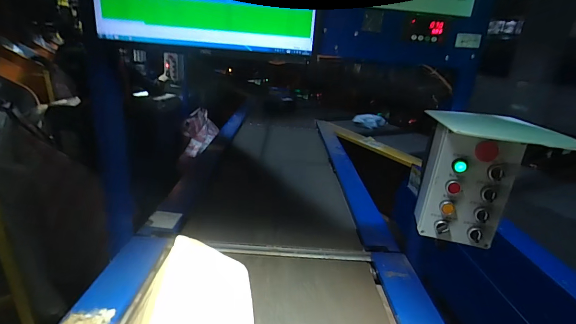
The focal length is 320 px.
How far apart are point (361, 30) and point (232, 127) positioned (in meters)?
1.669

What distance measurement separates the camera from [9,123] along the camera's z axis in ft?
5.204

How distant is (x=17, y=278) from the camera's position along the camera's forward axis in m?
1.358

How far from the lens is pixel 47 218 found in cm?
153.6

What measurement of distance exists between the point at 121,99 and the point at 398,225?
2278 mm

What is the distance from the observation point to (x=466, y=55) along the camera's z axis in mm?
762

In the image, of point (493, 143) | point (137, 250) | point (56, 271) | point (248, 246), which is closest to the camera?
point (493, 143)

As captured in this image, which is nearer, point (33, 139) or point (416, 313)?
point (416, 313)

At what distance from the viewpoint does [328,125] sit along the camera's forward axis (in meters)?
2.562

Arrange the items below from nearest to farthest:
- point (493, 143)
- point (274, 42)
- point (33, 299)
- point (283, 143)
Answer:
point (493, 143)
point (274, 42)
point (33, 299)
point (283, 143)

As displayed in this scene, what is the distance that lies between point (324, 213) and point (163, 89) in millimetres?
1984

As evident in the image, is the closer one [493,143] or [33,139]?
[493,143]

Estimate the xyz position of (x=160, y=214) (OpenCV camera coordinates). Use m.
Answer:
(-0.431, 0.178, 1.093)

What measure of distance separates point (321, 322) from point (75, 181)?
61.65 inches

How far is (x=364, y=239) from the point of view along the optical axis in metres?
1.095

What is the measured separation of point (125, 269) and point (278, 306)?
1.318 feet

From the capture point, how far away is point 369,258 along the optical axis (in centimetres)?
101.9

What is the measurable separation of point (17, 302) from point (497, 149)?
71.16 inches

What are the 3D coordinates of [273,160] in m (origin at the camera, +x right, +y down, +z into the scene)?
(-0.080, -0.007, 1.734)

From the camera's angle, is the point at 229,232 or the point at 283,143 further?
the point at 283,143

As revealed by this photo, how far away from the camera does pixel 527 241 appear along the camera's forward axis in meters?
1.067

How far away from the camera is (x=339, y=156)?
1.877m

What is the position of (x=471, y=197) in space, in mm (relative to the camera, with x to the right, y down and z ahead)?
(378, 72, 656)
